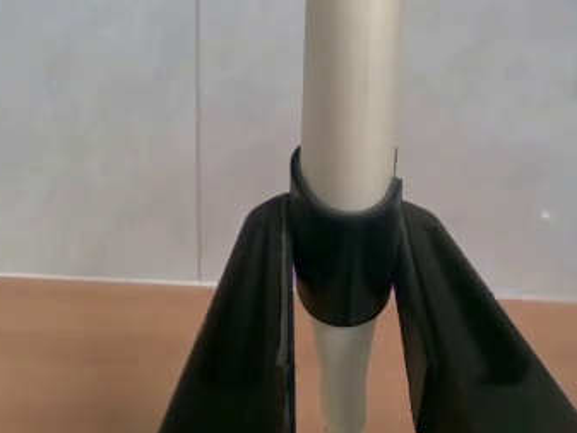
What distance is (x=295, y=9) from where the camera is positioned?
57.2cm

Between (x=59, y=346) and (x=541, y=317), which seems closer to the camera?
(x=59, y=346)

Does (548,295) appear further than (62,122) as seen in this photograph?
Yes

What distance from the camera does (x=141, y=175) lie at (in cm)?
66.3

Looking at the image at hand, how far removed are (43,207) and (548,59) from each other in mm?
610

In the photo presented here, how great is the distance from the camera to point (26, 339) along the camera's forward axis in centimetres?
58.7

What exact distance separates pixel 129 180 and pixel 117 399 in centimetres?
25.9

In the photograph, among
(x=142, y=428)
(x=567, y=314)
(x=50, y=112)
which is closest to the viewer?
(x=142, y=428)

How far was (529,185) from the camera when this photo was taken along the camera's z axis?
69.1 cm

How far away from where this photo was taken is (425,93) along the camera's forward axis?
0.62m

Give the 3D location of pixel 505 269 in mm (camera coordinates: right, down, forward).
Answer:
(303, 74, 761)

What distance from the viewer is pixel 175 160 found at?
0.65 meters

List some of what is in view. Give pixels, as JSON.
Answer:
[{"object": "black band", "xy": [343, 255]}]

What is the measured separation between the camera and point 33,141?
25.02 inches

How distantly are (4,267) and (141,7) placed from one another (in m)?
0.39

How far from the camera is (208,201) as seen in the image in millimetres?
684

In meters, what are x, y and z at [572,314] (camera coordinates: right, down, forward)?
(0.393, 0.135, 0.749)

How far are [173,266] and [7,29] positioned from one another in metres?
0.33
